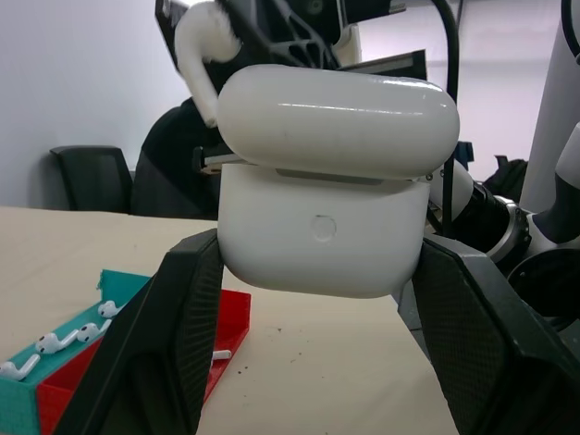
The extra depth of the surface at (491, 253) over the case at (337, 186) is 0.19 meters.
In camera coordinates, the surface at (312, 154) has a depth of 0.07 meters.
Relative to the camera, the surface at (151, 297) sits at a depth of 0.07 meters.
